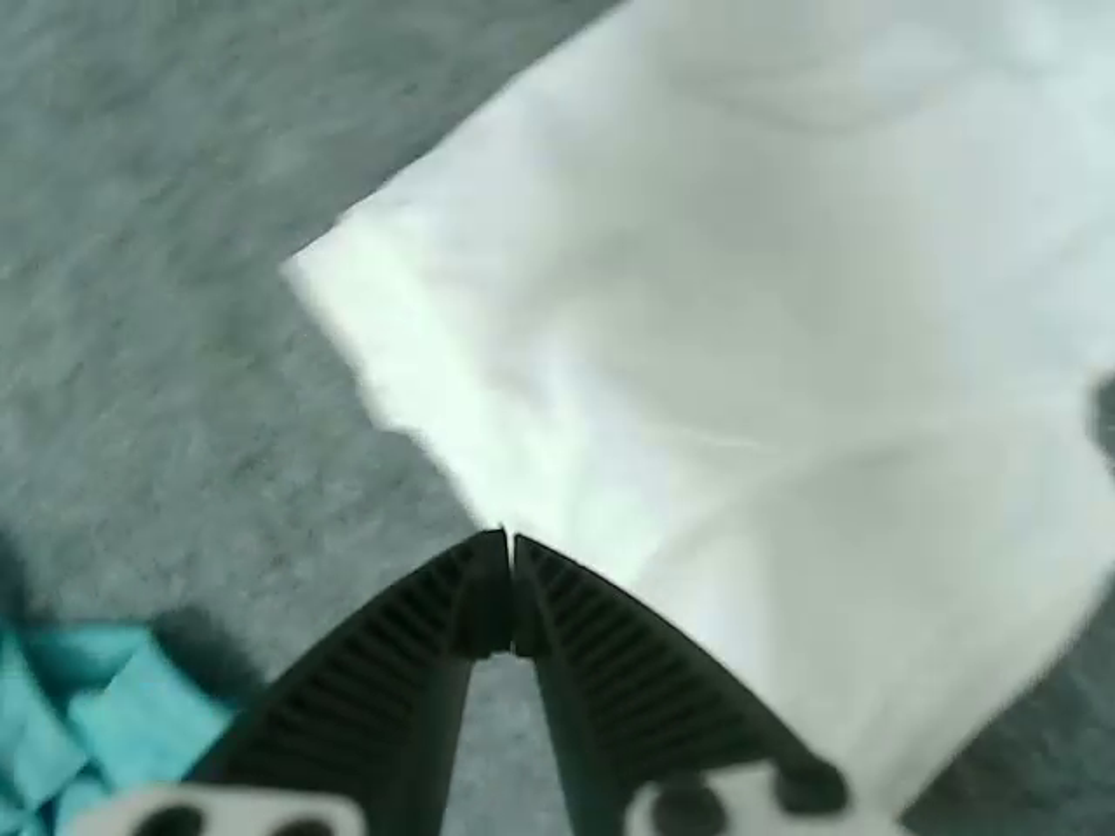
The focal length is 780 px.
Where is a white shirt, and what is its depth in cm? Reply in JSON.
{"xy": [784, 349], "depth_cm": 20.4}
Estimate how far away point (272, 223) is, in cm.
22.2
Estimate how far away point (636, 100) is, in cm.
20.7
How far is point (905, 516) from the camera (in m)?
0.205
